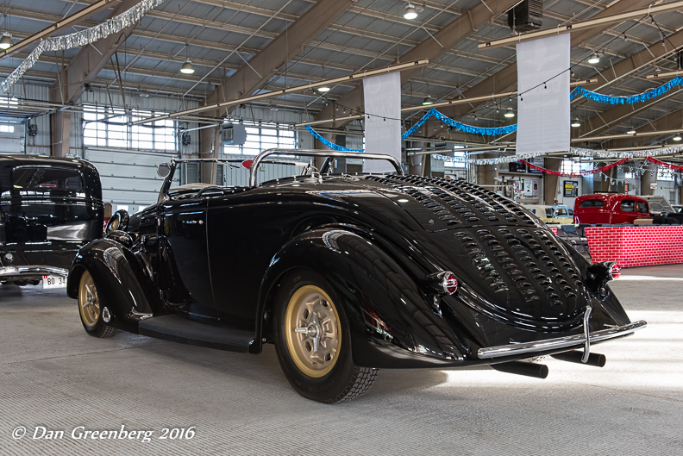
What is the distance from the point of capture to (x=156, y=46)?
22016 millimetres

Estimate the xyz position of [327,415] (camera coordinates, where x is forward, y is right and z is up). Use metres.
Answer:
(3.00, -0.07, -0.91)

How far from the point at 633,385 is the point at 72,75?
23179mm

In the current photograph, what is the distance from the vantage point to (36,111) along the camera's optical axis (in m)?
23.6

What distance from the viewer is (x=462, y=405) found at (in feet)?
10.5

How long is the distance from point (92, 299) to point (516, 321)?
368 centimetres

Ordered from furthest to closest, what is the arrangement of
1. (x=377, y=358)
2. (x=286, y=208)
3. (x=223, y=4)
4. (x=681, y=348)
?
(x=223, y=4)
(x=681, y=348)
(x=286, y=208)
(x=377, y=358)

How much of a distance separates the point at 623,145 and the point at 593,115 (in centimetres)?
755

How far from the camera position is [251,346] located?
11.5 feet

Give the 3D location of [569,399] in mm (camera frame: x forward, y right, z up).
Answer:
(3318, 1232, -927)

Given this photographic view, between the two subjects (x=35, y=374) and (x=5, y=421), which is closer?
(x=5, y=421)

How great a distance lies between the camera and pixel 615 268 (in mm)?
3672

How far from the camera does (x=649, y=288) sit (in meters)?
8.95

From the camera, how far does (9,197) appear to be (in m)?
7.64

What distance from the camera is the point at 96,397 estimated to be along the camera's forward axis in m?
3.34

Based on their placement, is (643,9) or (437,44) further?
(437,44)

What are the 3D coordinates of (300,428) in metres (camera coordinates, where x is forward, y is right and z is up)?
(2.80, -0.19, -0.92)

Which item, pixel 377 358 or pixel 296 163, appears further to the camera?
pixel 296 163

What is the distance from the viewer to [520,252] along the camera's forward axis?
341cm

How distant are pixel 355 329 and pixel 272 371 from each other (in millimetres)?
1208

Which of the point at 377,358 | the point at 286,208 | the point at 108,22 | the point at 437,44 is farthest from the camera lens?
the point at 437,44

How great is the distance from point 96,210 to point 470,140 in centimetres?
3122

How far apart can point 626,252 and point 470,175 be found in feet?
81.8
